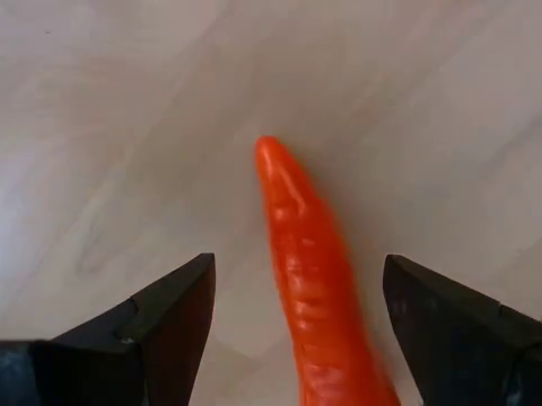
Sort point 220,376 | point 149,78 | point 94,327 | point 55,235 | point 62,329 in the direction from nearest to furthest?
point 94,327
point 149,78
point 55,235
point 62,329
point 220,376

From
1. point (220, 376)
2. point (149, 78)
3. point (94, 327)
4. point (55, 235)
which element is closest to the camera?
point (94, 327)

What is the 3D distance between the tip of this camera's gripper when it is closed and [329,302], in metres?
0.02

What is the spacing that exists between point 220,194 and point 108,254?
0.156 ft

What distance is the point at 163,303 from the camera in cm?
7.2

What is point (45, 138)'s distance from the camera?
0.11 metres

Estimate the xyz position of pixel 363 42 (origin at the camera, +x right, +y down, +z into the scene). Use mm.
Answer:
(26, -46, 106)

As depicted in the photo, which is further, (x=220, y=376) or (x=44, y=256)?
(x=220, y=376)

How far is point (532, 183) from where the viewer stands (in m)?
0.14

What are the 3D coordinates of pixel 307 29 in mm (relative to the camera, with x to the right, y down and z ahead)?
(10, -48, 102)

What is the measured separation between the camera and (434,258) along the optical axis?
0.15 meters

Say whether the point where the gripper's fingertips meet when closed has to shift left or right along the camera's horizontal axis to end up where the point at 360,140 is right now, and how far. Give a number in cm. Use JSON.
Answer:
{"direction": "right", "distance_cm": 2.4}

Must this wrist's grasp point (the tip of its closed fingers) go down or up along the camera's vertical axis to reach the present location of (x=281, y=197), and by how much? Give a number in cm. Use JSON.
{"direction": "up", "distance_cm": 2.2}

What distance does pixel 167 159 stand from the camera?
0.12m

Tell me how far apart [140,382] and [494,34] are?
0.418ft

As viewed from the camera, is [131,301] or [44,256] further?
[44,256]

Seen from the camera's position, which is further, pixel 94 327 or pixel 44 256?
pixel 44 256

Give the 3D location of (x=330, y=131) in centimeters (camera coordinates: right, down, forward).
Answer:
(1.9, -2.3, 11.7)

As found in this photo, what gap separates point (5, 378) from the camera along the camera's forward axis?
3.6 cm

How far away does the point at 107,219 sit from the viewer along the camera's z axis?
12.3 centimetres

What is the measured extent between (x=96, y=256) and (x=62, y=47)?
0.07 metres

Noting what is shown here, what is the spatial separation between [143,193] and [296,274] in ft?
0.19

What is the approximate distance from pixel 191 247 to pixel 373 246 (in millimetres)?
68

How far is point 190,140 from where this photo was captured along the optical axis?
4.46 inches

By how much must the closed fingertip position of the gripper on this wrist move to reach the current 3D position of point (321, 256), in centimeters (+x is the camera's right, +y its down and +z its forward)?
(1.0, -0.4, 0.4)

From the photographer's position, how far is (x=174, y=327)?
7.3 centimetres

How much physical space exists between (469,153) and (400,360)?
78 millimetres
